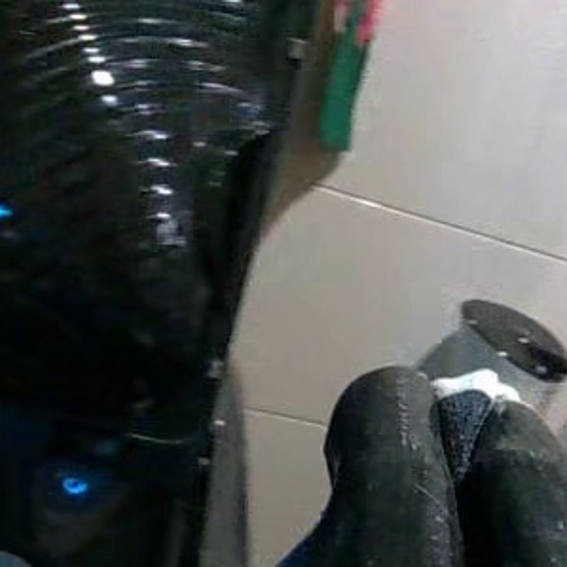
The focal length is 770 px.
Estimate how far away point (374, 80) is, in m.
0.742
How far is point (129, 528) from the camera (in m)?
0.539
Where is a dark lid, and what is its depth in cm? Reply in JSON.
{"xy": [514, 334], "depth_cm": 81.7}
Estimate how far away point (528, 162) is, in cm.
80.0
